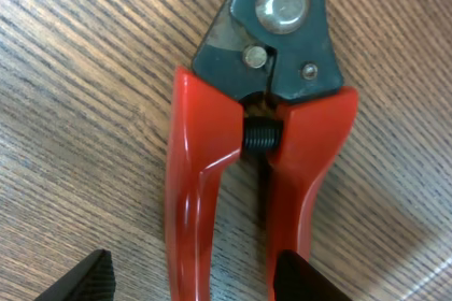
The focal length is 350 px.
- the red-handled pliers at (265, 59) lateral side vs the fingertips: right
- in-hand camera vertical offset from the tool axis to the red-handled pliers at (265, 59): 2.1 inches up
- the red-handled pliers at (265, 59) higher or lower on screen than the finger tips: higher
